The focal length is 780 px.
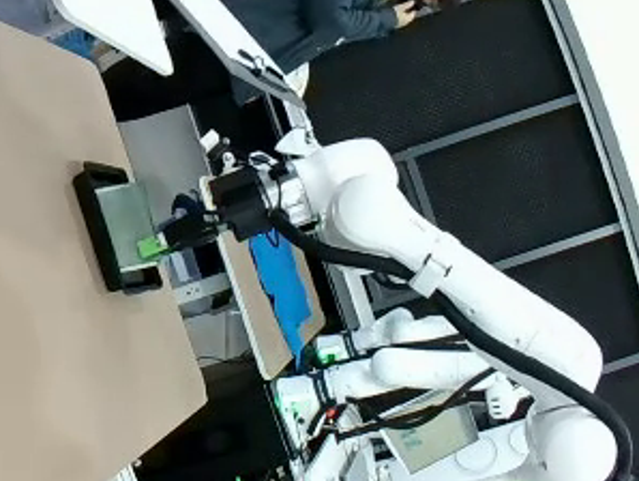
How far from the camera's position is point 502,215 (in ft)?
16.114

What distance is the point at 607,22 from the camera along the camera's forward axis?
4.413 metres

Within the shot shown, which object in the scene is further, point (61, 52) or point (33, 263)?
point (61, 52)

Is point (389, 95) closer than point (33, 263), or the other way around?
point (33, 263)

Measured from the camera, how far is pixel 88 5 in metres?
1.297

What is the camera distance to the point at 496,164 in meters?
4.892

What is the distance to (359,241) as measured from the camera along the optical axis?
95.9 cm

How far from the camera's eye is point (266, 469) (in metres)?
2.118

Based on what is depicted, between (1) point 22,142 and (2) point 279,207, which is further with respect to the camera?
(2) point 279,207

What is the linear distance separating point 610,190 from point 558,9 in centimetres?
118.9

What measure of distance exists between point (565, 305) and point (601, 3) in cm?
194.0

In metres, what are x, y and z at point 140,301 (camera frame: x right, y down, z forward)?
(-0.256, 0.086, 1.091)

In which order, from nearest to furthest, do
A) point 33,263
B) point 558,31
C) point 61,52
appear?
point 33,263, point 61,52, point 558,31

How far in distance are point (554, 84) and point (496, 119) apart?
1.458 ft

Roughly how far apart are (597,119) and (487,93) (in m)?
0.718

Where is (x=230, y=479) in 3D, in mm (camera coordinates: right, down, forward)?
(-255, 695, 2177)

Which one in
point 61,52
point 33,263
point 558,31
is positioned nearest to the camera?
point 33,263

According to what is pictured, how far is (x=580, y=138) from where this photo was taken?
188.84 inches

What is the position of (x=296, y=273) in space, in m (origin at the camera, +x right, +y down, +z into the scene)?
(-0.082, 0.121, 2.837)

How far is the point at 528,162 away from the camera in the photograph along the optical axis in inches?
191.28

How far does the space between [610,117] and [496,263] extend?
1.191 metres

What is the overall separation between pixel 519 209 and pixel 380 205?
4.128 m

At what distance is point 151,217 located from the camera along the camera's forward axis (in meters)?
1.191
